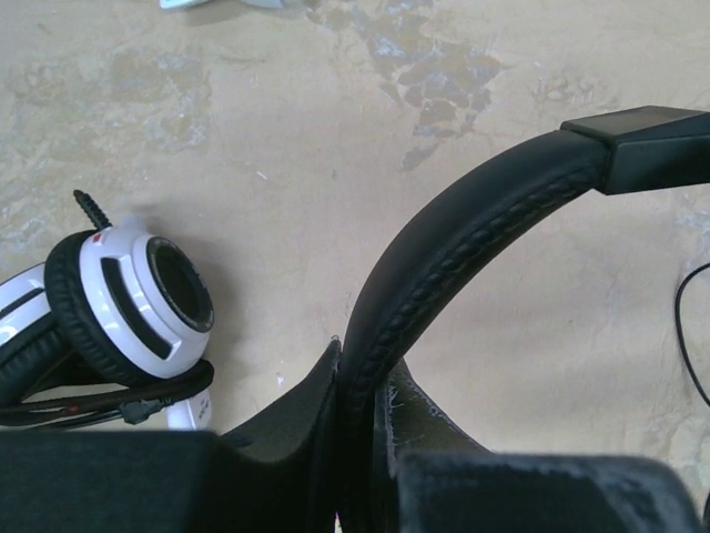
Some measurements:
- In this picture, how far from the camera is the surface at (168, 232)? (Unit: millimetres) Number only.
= 362
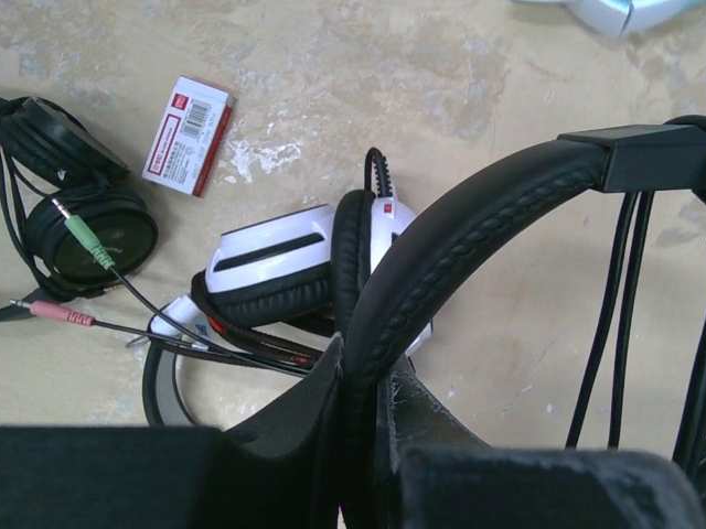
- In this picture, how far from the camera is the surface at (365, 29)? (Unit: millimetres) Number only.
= 343
